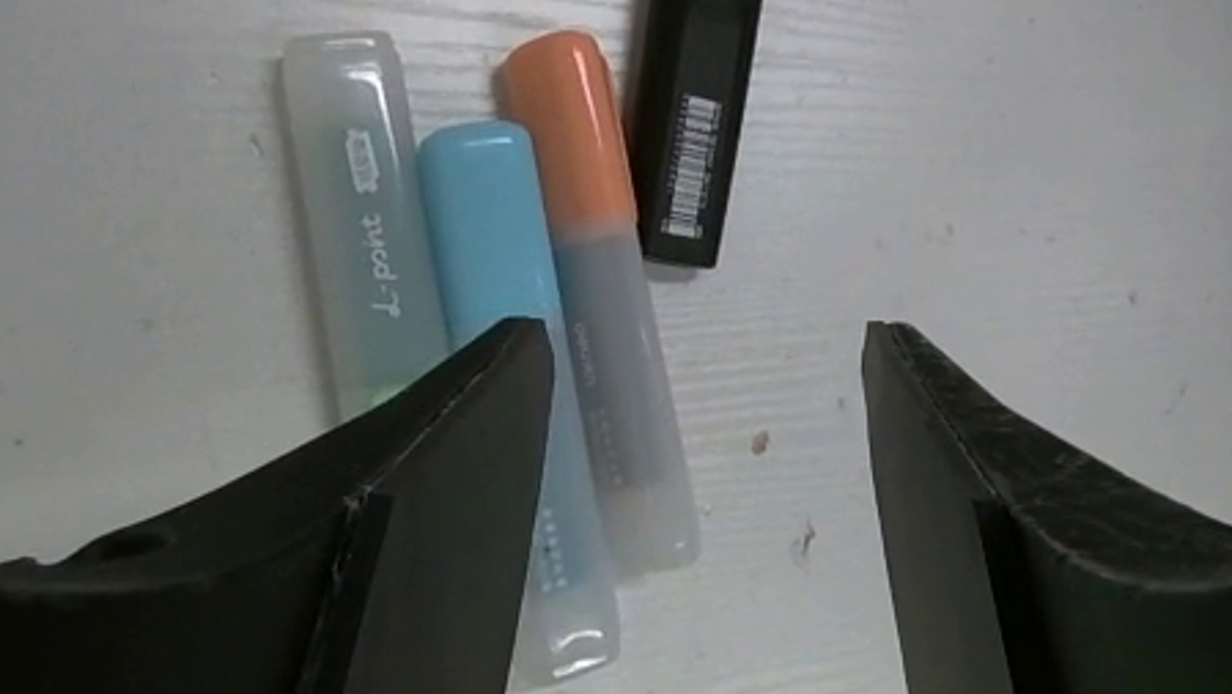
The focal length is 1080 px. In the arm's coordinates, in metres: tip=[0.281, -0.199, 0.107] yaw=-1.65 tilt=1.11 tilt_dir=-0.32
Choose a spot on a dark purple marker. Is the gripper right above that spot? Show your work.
Dark purple marker: at (703, 15)
Where the gripper would land: (523, 367)
Gap right in the picture ~ 0.035 m
Gap up in the picture ~ 0.081 m
Picture right, in the arm's axes = (cos(yaw), sin(yaw)) = (cos(-1.65), sin(-1.65)) = (-0.079, -0.997)
Picture up, in the arm's axes = (-sin(yaw), cos(yaw)) = (0.997, -0.079)
Move = gap right * picture right + gap up * picture up = 0.035 * (-0.079, -0.997) + 0.081 * (0.997, -0.079) = (0.078, -0.041) m
Target = tip + move = (0.281, -0.199) + (0.078, -0.041) = (0.359, -0.240) m
Distance to move = sqrt(0.078**2 + (-0.041)**2) = 0.088 m
Lined up (within 0.02 m)? 0.088 >= 0.02, so no
